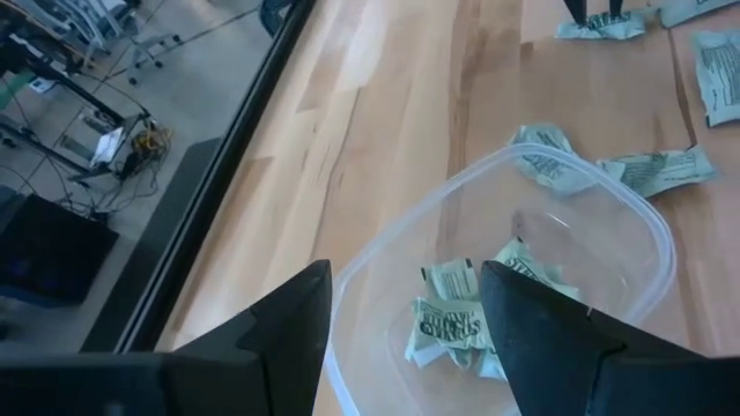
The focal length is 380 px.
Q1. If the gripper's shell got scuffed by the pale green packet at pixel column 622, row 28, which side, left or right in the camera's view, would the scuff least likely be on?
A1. left

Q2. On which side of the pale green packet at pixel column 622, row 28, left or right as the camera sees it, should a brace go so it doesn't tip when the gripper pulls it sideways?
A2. left

